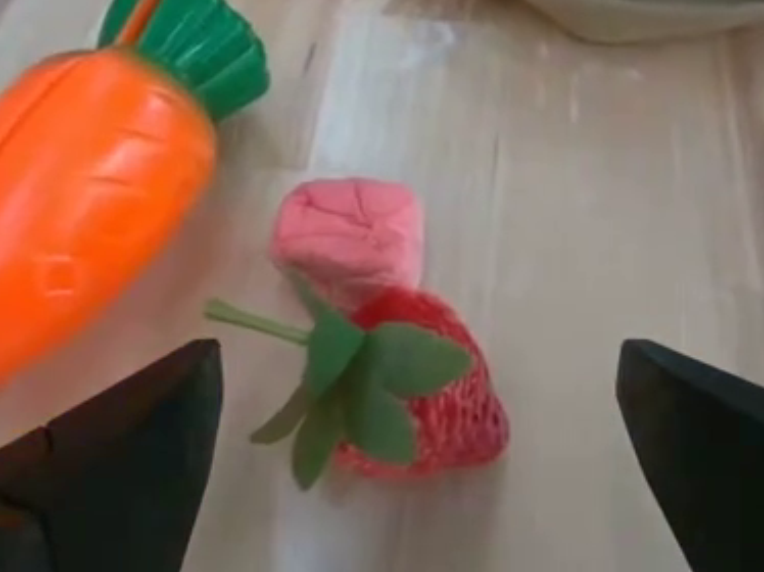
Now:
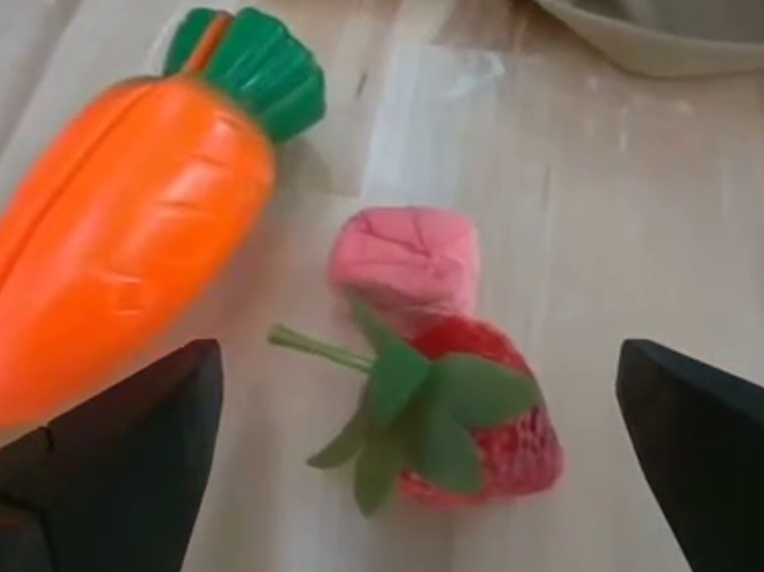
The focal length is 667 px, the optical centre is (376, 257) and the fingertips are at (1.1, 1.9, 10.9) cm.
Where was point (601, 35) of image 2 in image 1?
[550, 2]
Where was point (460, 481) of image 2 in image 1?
[395, 451]
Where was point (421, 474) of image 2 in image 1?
[358, 446]
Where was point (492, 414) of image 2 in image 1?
[426, 383]
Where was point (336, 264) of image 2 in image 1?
[276, 238]
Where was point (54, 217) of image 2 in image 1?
out of view
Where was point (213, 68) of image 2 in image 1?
[146, 41]
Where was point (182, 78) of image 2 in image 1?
[113, 52]
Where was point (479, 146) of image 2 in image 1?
[428, 117]
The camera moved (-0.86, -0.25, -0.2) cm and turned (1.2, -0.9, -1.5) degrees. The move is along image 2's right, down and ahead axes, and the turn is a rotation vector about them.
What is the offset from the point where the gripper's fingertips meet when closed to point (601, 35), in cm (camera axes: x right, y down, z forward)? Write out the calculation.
Match in image 1: (550, 2)
Lens distortion: small
Without the rotation = (550, 2) rotated by (-1.2, 0.9, 1.5) degrees = (566, 22)
Disparity in x = 566 - 601 = -35 px
Pixels from centre = 566 - 376 = 190 px
Depth = (focal length * move right - pixels from centre * move ahead) / disparity = (667 * (-0.86) - 190 * (-0.2)) / (-35) = (-573.62 - (-38)) / (-35) = -535.62 / (-35) = 15.3 cm
Right of the camera = (x - centre x) * depth / focal length = (601 - 376) * 15.3 / 667 = 5.2 cm
Down from the camera = (y - centre y) * depth / focal length = (35 - 257) * 15.3 / 667 = -5.1 cm
Offset = (right, down, depth) - fingertips = (5.2, -5.1, 15.3) - (1.1, 1.9, 10.9) = (4.1, -7.0, 4.4) cm
Is that point where the fingertips would close? no
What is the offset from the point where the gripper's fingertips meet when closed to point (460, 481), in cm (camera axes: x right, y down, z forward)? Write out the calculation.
Match in image 1: (395, 451)
Lens distortion: small
Without the rotation = (395, 451) rotated by (-1.2, 0.9, 1.5) degrees = (400, 467)
Disparity in x = 400 - 460 = -60 px
Pixels from centre = 400 - 376 = 24 px
Depth = (focal length * move right - pixels from centre * move ahead) / disparity = (667 * (-0.86) - 24 * (-0.2)) / (-60) = (-573.62 - (-4.8)) / (-60) = -568.82 / (-60) = 9.5 cm
Right of the camera = (x - centre x) * depth / focal length = (460 - 376) * 9.5 / 667 = 1.2 cm
Down from the camera = (y - centre y) * depth / focal length = (481 - 257) * 9.5 / 667 = 3.2 cm
Offset = (right, down, depth) - fingertips = (1.2, 3.2, 9.5) - (1.1, 1.9, 10.9) = (0.1, 1.3, -1.4) cm
Is that point where the fingertips would close? yes
